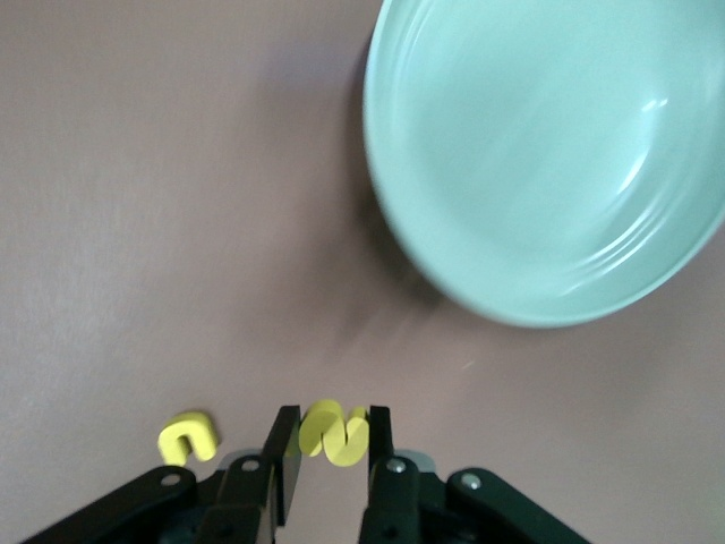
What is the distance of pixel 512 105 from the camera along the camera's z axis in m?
0.20

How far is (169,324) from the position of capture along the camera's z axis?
0.661 feet

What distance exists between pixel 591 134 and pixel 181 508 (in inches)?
9.04

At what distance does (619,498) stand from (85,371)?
1.055 ft

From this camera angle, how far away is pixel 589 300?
22.4cm

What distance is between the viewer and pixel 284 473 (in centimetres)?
12.9

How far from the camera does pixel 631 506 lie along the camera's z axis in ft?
0.94

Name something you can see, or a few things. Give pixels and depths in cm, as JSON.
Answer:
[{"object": "green plate", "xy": [543, 160], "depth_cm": 21.4}]

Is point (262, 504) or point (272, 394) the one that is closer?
point (262, 504)

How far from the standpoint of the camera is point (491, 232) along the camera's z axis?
0.706 feet

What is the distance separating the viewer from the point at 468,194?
20.9cm

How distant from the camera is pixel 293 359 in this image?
8.55 inches

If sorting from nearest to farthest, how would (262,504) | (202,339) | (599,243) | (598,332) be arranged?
(262,504)
(202,339)
(599,243)
(598,332)

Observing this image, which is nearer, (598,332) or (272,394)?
(272,394)

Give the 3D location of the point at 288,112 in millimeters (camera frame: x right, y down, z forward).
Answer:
(-34, -70, 191)

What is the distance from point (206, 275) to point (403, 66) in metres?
0.13

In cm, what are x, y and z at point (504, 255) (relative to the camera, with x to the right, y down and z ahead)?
(7.0, -0.9, 21.9)

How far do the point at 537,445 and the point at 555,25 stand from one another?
22.5cm
